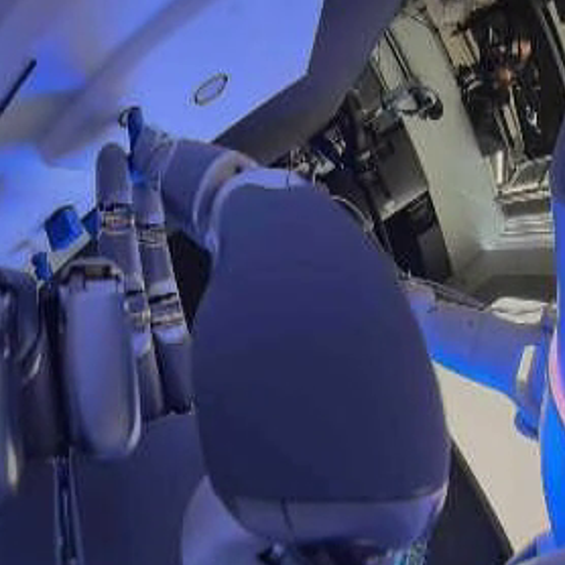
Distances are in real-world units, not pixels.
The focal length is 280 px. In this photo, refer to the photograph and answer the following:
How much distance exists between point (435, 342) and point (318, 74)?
1.264 feet

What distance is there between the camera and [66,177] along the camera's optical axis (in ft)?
0.36

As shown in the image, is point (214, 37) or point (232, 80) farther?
point (232, 80)

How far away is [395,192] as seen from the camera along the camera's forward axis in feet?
4.42

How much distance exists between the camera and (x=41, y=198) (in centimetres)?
10.6

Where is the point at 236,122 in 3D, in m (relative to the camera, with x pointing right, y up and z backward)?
(-0.038, 0.117, -0.232)

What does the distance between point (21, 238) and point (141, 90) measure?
124 mm

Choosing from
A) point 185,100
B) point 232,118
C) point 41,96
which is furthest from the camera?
point 232,118

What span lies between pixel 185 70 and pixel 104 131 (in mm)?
45

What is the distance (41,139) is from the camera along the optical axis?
2.92 inches

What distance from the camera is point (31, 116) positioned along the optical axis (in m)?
0.06

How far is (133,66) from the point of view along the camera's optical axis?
0.257ft

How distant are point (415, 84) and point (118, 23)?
1.44 m

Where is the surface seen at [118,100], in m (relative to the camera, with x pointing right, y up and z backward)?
(-0.066, 0.062, -0.089)

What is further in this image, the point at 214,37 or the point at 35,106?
the point at 214,37

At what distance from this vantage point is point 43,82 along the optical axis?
0.06 meters

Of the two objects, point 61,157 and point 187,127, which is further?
point 187,127

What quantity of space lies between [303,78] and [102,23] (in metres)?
0.21

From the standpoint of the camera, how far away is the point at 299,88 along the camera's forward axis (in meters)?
0.26

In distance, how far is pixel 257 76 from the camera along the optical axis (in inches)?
6.52

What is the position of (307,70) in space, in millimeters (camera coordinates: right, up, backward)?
(30, 149, -217)

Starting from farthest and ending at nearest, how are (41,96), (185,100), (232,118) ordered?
(232,118) > (185,100) > (41,96)

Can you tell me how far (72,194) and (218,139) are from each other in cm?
14.8
